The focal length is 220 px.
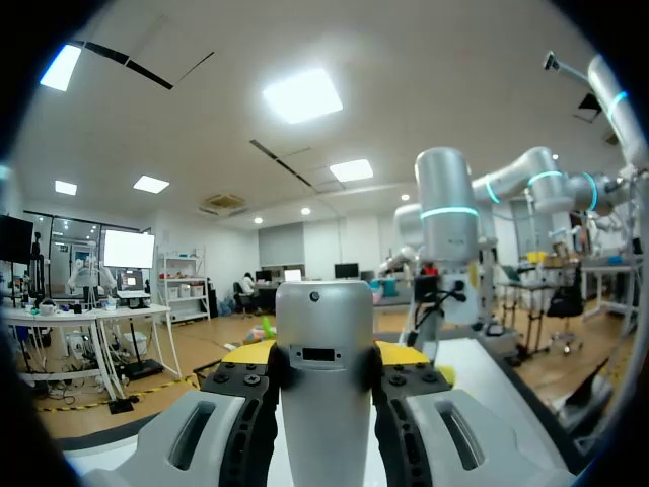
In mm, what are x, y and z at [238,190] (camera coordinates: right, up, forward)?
(-1698, 1137, 3664)

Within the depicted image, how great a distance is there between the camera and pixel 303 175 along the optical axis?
3397 mm

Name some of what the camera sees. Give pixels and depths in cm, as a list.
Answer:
- probe (325, 336): 8.9 cm

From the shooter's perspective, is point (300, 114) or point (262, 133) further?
point (262, 133)

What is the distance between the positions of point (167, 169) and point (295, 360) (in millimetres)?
3612

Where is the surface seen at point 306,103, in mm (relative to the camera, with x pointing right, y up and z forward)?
(-213, 1373, 1662)

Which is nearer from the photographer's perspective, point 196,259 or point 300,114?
point 300,114

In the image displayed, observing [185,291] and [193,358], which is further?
[185,291]

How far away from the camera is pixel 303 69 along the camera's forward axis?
1335 mm

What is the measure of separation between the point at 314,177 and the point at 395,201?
2107 millimetres

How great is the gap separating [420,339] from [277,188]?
3.91m

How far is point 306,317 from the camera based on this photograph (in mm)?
92

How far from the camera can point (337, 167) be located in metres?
3.19

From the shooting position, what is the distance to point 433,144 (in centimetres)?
251.6

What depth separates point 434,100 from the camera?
1658 mm

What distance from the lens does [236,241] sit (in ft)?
18.19

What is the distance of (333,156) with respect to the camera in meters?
2.90

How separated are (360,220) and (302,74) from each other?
4014 millimetres
